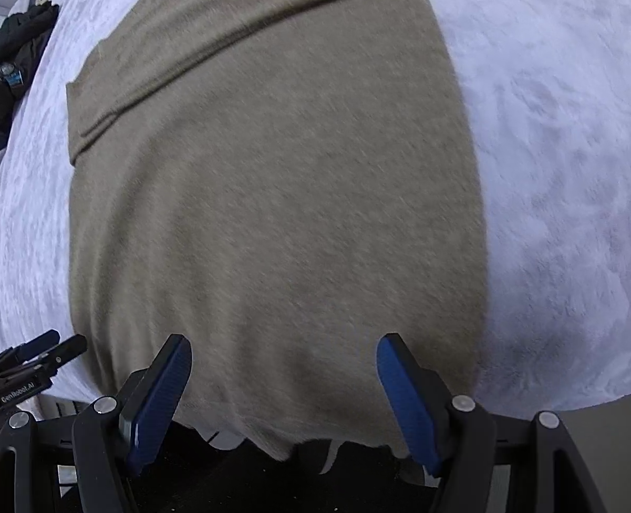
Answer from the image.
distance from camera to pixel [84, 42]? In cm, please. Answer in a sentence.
It's 34.7 cm away.
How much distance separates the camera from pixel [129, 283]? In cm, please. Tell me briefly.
Depth: 24.2 cm.
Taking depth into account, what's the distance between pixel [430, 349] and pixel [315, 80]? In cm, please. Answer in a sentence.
My estimate is 16.1 cm.
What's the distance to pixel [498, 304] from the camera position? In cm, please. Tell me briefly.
About 13.4 cm from the camera.
